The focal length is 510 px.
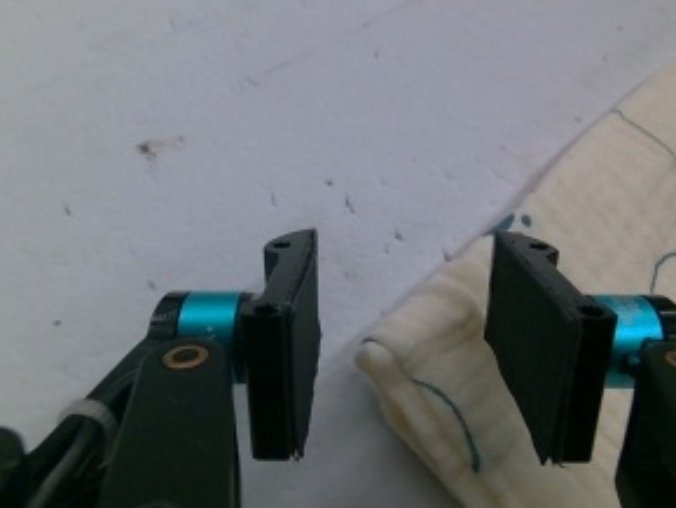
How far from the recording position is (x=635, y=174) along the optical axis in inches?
5.92

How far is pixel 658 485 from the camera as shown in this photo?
0.213ft

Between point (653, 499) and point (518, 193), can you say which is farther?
point (518, 193)

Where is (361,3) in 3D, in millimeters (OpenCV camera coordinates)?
(9, -97, 195)

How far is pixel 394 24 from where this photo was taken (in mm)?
191

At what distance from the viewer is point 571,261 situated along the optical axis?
4.72 inches

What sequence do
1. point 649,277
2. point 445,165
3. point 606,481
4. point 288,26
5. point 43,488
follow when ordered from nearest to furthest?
point 43,488 < point 606,481 < point 649,277 < point 445,165 < point 288,26

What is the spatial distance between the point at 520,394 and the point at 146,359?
60mm

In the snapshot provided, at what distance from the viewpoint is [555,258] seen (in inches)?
3.61

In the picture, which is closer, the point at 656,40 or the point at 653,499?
the point at 653,499

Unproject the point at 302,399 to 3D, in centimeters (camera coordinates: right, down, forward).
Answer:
(-0.5, 2.3, 8.1)

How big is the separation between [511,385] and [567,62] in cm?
15.3

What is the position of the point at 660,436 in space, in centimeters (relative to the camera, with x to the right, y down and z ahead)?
(4.0, 2.3, 6.1)

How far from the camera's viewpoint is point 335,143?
154 millimetres

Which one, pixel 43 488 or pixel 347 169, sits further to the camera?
pixel 347 169

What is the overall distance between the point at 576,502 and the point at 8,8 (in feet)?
0.703

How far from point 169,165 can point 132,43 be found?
55mm

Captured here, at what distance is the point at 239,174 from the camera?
144 millimetres

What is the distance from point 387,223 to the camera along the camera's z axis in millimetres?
141

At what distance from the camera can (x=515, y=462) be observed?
0.101 meters

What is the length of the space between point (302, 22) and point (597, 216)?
12.3 cm

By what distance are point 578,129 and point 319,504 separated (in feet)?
0.475

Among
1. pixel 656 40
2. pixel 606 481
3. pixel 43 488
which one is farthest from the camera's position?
pixel 656 40
